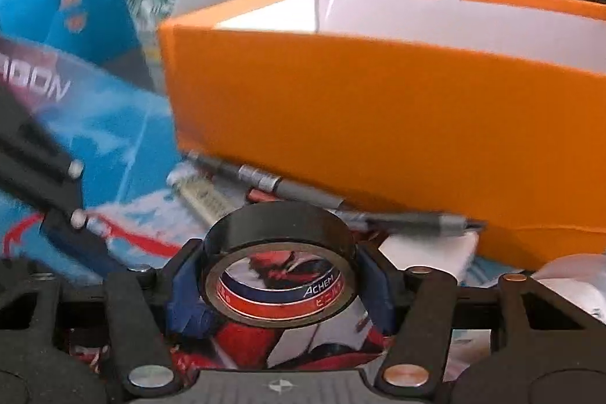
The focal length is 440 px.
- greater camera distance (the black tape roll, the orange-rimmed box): the orange-rimmed box
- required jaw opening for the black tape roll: 45 millimetres
